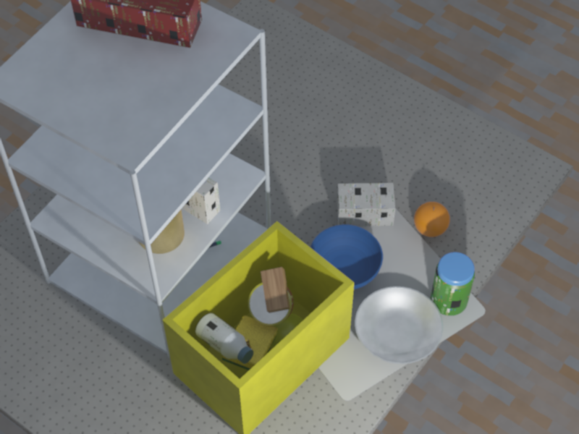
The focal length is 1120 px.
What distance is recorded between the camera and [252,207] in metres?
2.445

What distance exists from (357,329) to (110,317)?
19.89 inches

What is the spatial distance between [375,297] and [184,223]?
42.6 centimetres

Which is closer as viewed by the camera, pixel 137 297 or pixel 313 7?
pixel 137 297

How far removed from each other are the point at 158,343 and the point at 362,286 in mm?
431

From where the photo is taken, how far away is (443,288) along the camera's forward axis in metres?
2.209

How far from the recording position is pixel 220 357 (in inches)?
87.95

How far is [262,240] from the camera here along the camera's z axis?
6.994 feet

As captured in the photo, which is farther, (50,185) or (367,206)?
(367,206)

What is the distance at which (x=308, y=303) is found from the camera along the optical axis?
7.431 feet

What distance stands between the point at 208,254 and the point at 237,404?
43.2 centimetres

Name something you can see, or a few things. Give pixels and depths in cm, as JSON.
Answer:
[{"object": "jar", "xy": [452, 283], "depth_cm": 218.4}]

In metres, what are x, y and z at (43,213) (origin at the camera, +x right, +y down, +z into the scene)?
(-0.481, -0.006, 2.178)

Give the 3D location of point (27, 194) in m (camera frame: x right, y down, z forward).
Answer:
(-0.818, -0.071, 3.483)

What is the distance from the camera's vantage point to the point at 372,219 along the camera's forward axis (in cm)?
239.2

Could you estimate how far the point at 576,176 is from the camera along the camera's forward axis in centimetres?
351.2

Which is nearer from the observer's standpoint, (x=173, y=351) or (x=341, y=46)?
(x=173, y=351)

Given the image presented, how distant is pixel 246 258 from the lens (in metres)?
2.121
